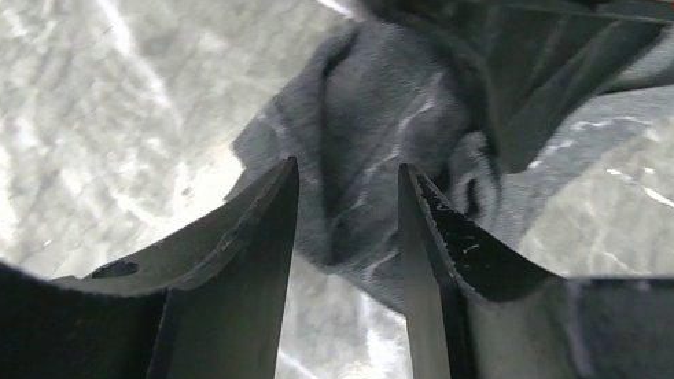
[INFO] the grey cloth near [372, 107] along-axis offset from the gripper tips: 6 centimeters.
